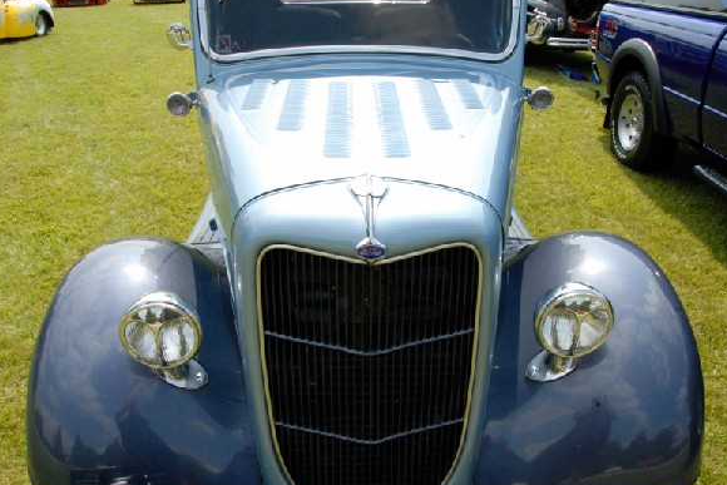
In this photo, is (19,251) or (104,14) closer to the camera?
(19,251)

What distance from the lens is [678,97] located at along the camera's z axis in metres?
5.84

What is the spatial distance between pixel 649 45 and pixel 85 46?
455 inches

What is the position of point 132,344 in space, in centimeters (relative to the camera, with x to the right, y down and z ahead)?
(-75, 33, 223)

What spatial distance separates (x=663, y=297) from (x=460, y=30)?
1.64 meters

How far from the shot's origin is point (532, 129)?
26.6 ft

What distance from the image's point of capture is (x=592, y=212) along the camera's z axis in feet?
19.3

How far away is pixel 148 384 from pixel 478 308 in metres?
1.15

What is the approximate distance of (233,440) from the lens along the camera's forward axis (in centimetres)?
233

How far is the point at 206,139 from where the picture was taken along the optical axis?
3.26m

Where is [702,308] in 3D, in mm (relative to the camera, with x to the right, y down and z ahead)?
(2232, 437, 4494)

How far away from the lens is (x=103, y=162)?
710 cm

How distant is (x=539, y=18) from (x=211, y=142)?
199 centimetres

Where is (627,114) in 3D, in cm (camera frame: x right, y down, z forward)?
(273, -132, 707)

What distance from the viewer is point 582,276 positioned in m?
2.56

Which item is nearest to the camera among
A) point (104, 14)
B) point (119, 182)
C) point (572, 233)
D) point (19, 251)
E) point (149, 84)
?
point (572, 233)

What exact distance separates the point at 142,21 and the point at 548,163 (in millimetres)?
14615

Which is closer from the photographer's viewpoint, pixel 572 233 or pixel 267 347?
pixel 267 347

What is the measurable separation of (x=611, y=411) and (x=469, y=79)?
1622 mm

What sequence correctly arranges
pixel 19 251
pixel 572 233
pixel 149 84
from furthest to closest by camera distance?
pixel 149 84
pixel 19 251
pixel 572 233

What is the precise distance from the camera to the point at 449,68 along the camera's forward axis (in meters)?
3.27

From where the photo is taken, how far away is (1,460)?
3260 mm

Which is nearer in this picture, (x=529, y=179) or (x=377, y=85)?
(x=377, y=85)
